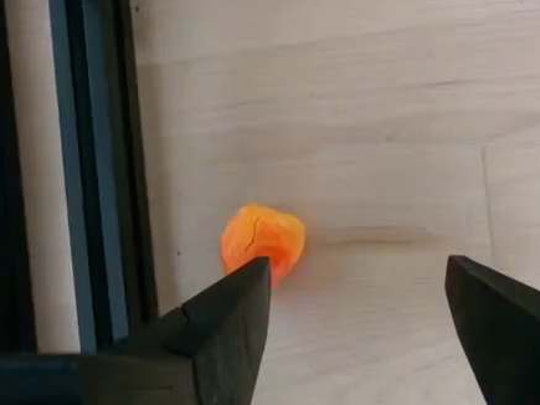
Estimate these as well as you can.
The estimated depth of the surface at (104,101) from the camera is 15.8 cm.
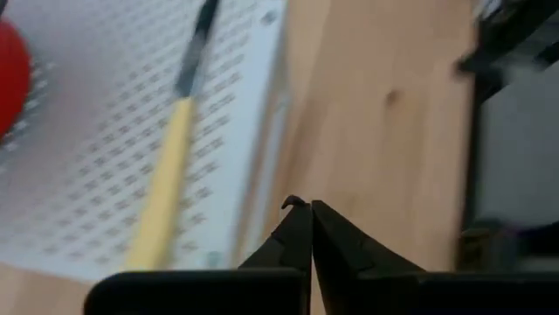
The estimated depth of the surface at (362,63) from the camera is 33.3 cm.
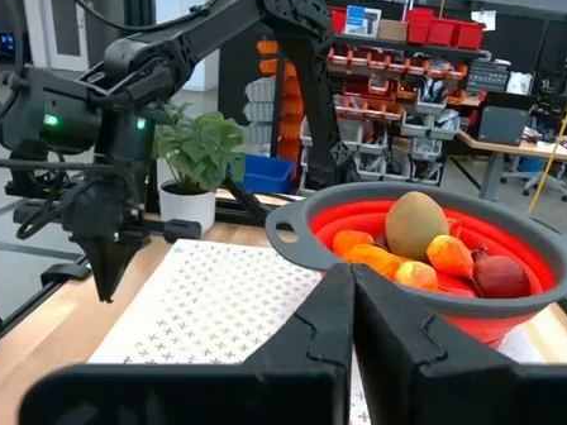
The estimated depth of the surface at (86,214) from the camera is 39.8 cm.
